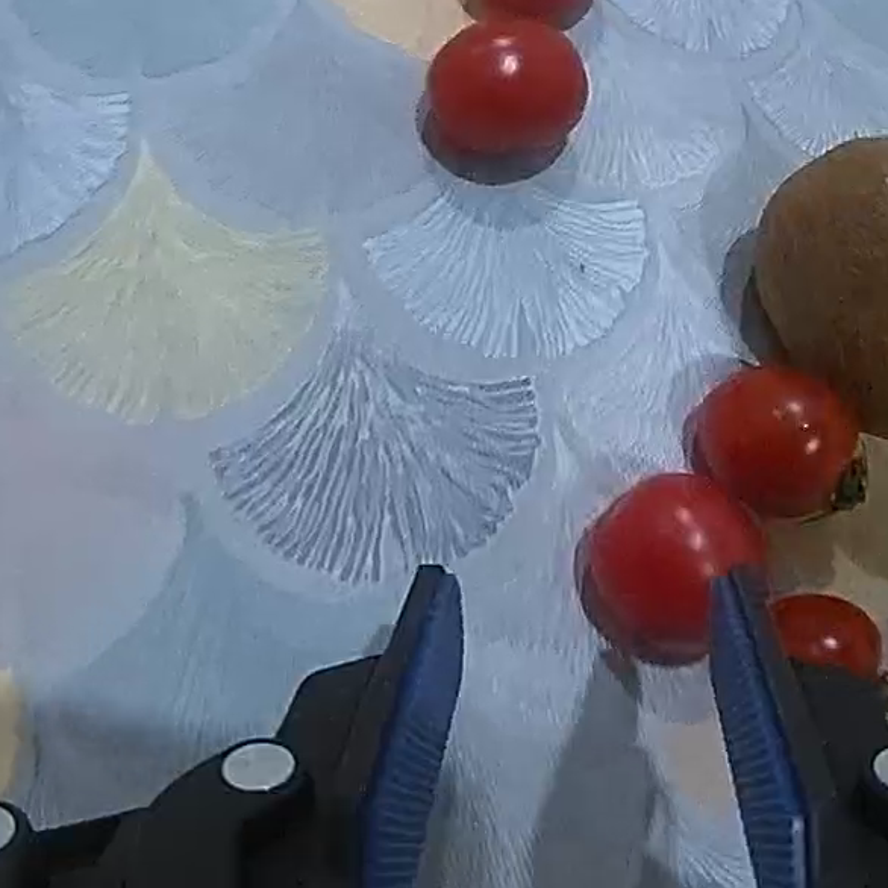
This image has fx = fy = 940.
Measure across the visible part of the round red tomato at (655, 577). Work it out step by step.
True size ≈ 3.1 cm
Edges: (615, 640), (716, 487)
Size in pixels = √((716 - 615)² + (640 - 487)²) = 183 px
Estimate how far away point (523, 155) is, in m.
0.183
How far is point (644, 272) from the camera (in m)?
0.184
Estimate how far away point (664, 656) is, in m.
0.157
